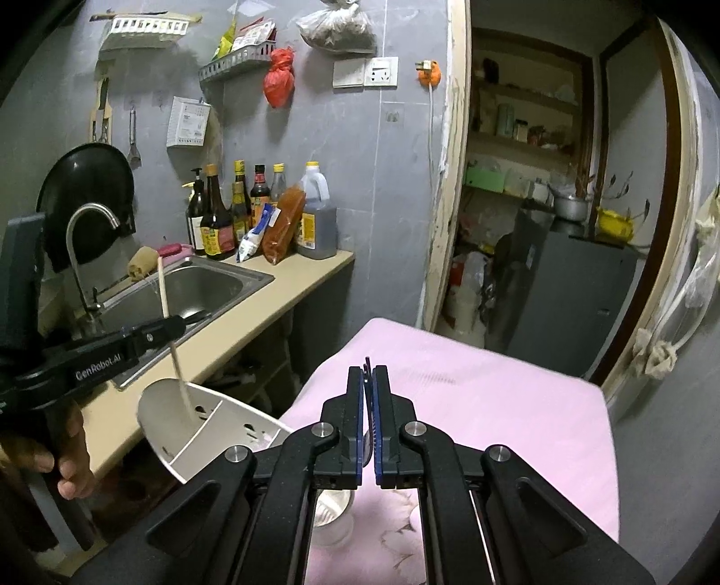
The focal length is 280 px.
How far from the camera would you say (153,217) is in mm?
627

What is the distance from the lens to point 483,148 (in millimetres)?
1517

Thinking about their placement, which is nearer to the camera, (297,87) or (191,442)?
(191,442)

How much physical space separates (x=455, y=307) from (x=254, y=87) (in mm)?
1543

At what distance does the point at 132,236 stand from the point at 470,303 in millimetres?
1701

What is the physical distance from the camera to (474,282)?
5.078 feet

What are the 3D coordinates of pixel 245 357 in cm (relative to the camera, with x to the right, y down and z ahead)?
(-38.2, 17.8, 84.4)

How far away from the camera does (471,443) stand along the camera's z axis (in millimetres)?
284

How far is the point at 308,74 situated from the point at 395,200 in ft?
1.481

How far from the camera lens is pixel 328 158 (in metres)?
0.664

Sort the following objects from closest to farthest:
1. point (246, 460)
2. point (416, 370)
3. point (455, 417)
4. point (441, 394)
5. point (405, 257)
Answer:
point (246, 460), point (455, 417), point (441, 394), point (416, 370), point (405, 257)

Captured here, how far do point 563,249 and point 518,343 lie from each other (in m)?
0.451

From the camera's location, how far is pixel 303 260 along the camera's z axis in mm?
705

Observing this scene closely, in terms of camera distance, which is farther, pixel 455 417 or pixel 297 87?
pixel 297 87

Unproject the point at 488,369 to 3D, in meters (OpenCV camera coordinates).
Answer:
(0.198, 0.103, 0.391)

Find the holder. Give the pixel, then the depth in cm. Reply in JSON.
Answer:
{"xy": [212, 428], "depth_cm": 17.5}

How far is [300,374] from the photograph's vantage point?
1.111m

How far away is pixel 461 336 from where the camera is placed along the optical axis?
5.573 ft
